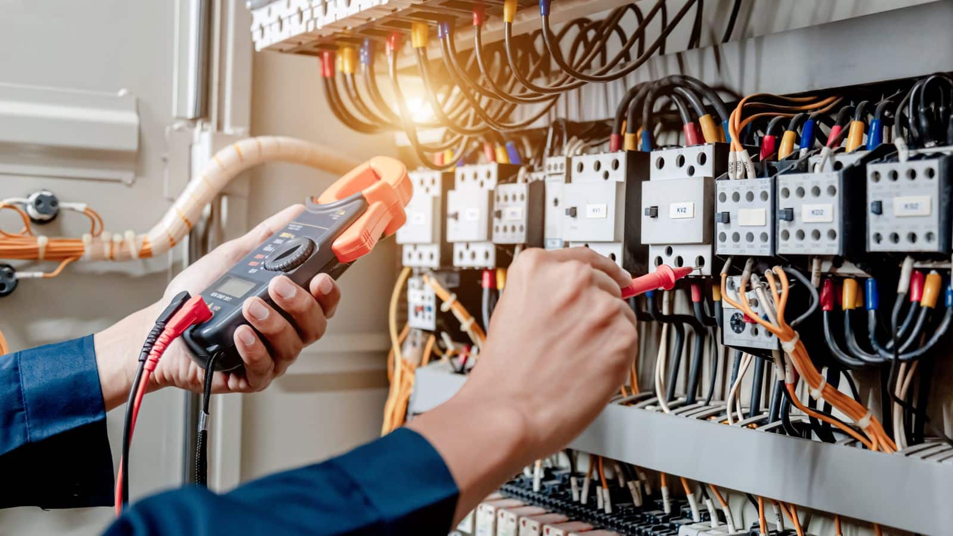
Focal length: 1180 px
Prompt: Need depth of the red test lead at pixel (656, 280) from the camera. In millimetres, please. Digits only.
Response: 1016

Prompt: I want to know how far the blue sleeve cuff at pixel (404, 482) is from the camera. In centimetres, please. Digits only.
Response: 77

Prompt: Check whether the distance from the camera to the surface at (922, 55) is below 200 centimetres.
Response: Yes.

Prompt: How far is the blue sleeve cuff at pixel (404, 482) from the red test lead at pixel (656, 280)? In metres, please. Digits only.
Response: 0.34

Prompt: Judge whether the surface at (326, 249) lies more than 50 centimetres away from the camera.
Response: Yes.

